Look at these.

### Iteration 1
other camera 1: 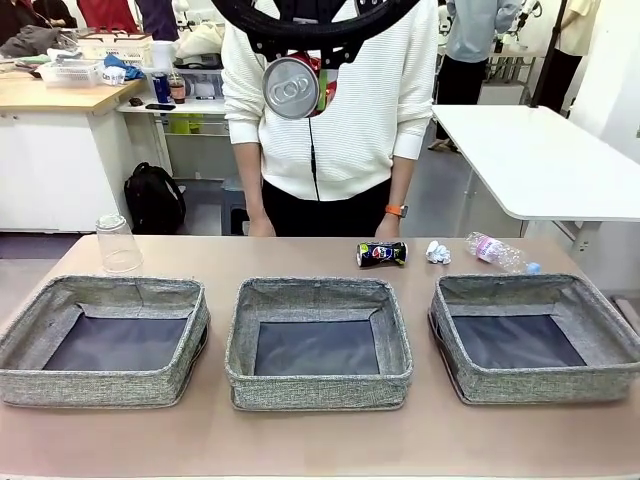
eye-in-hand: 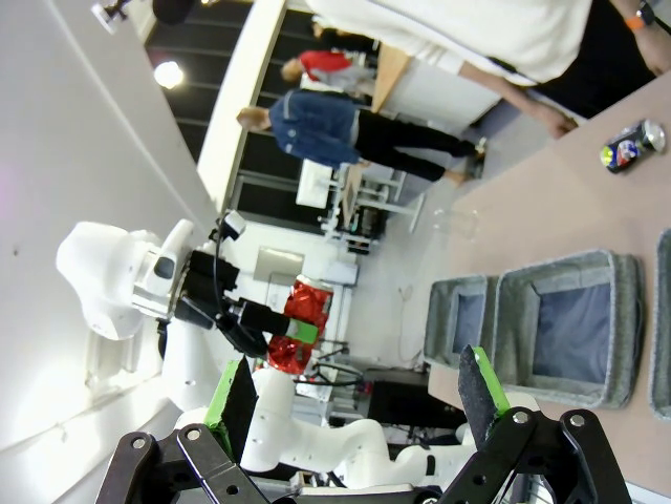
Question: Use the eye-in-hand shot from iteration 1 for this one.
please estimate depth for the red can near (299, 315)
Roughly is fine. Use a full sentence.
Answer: The range from the camera to the red can near (299, 315) is 0.5m.


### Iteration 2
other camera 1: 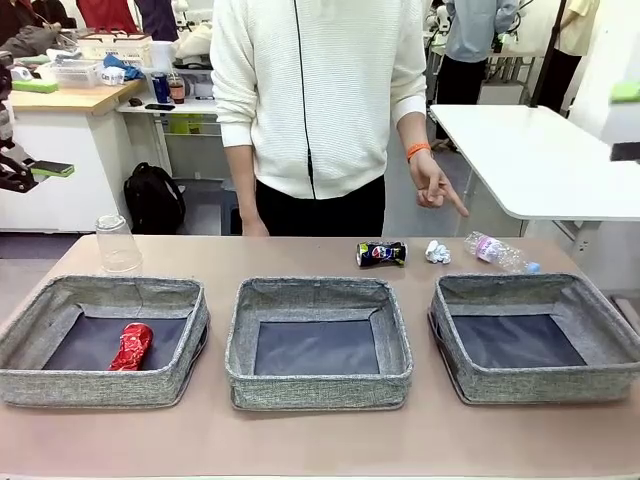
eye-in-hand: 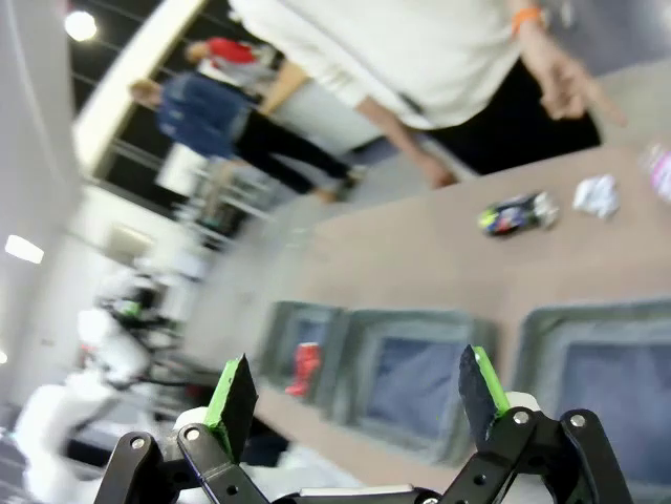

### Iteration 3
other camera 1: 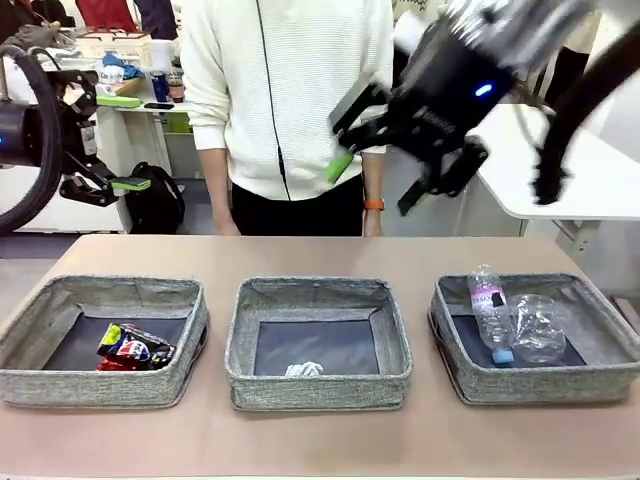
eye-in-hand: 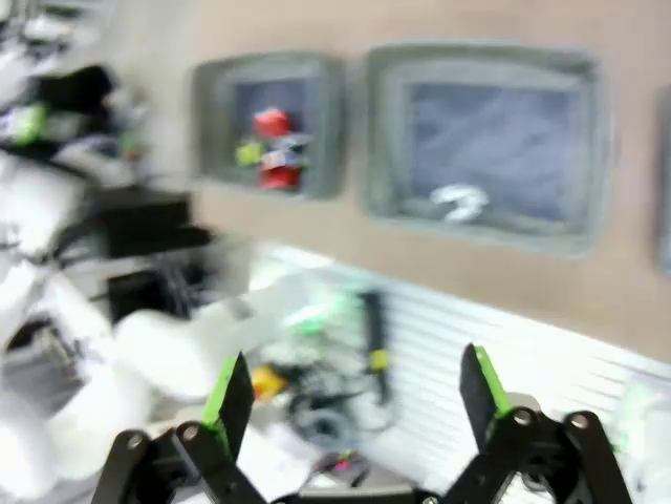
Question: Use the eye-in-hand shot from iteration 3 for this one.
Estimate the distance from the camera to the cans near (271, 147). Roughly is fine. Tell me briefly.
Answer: The cans near (271, 147) are at a depth of 0.6m.

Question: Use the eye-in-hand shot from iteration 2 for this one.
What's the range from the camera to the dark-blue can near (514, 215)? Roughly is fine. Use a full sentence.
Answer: The range from the camera to the dark-blue can near (514, 215) is 0.5m.

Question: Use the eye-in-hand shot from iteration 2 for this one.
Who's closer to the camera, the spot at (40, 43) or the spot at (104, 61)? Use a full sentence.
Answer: When the spot at (40, 43) and the spot at (104, 61) are compared by distance to the camera, the closer is the spot at (40, 43).

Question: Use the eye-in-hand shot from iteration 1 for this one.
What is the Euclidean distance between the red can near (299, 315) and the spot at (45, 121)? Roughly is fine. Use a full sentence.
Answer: The spot at (45, 121) lies at a distance from the red can near (299, 315) of about 1.8m.

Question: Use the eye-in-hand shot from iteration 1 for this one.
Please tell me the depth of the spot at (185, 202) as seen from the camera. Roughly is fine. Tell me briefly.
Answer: The spot at (185, 202) is at a depth of 4.1m.

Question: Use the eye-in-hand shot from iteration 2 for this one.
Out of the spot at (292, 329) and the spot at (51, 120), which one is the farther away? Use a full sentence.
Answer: Of the spot at (292, 329) and the spot at (51, 120), the camera is farther from the spot at (51, 120).

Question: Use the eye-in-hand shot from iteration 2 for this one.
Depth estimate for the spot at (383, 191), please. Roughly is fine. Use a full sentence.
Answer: The z-distance from the camera to the spot at (383, 191) is 2.6m.

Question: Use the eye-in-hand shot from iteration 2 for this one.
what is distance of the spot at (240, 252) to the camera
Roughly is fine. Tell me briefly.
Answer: Measured from the camera, the spot at (240, 252) is 4.8m away.

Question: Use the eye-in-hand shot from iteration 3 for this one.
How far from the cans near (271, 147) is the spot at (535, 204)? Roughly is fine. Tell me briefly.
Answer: Straight-line distance, the spot at (535, 204) to the cans near (271, 147): 0.4m.

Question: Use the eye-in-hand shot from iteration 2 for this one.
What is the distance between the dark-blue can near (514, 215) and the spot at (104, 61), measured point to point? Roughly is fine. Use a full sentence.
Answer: Going straight from the dark-blue can near (514, 215) to the spot at (104, 61) covers 5.7m.

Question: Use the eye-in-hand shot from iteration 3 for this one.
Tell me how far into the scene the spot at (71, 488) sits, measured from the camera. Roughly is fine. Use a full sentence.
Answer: From the look of it, the spot at (71, 488) is 2.3m from the camera.

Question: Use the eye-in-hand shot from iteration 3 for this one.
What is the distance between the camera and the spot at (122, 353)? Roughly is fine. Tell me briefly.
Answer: The depth at the spot at (122, 353) is 0.6m.

